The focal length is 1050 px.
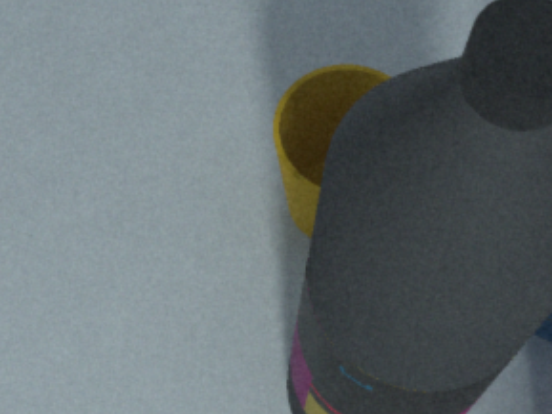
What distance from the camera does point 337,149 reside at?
1.042ft

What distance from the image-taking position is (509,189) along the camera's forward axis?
0.894ft

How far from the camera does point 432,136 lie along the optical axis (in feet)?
0.904

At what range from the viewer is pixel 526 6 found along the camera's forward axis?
0.253 m
